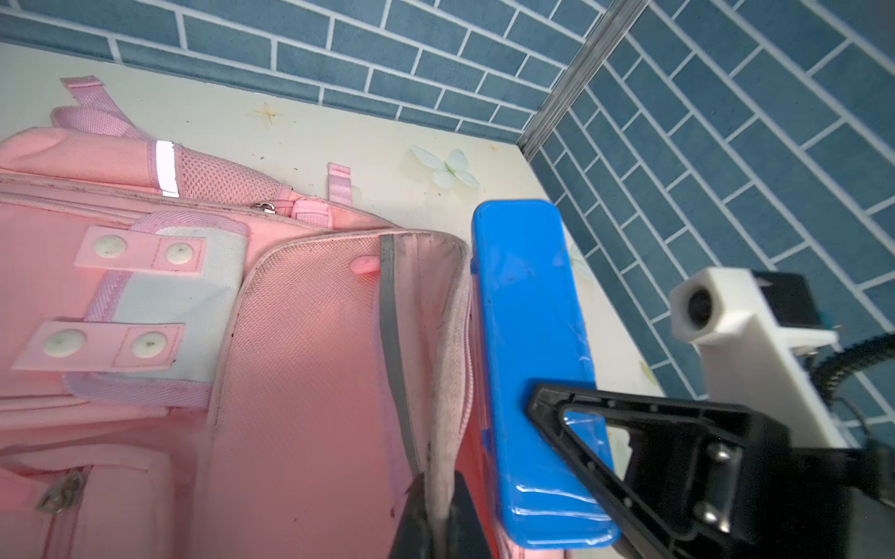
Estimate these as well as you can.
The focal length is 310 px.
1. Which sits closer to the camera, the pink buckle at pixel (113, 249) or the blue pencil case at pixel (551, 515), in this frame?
the blue pencil case
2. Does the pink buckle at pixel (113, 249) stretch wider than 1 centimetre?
yes
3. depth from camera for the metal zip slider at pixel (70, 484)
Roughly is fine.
13 centimetres
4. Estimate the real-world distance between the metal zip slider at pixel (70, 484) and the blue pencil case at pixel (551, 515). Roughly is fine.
20 centimetres
